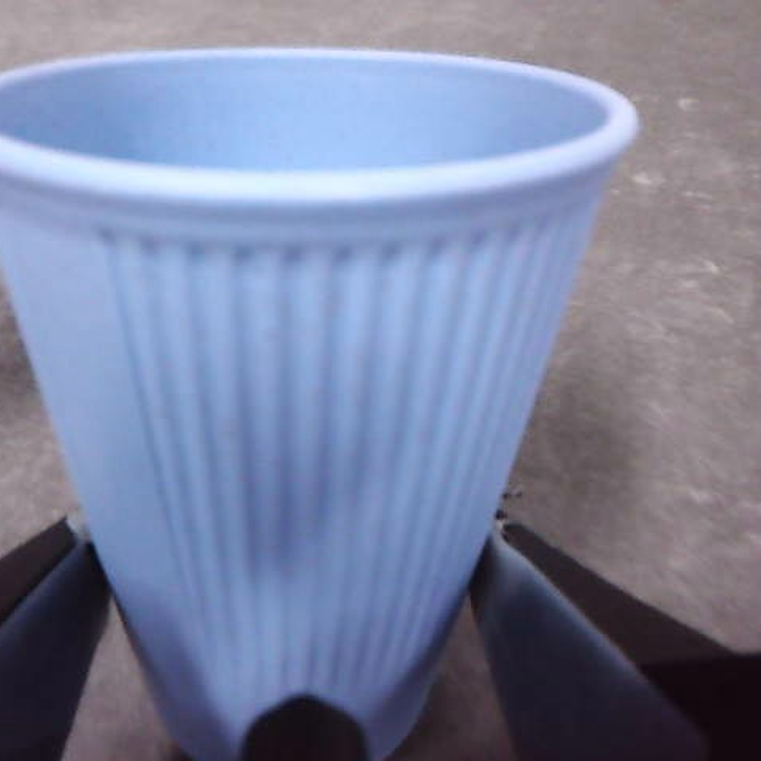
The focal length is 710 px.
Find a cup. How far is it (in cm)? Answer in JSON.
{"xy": [297, 365], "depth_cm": 6.5}
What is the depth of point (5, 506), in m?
0.19
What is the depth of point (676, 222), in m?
0.28
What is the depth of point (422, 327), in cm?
6.4
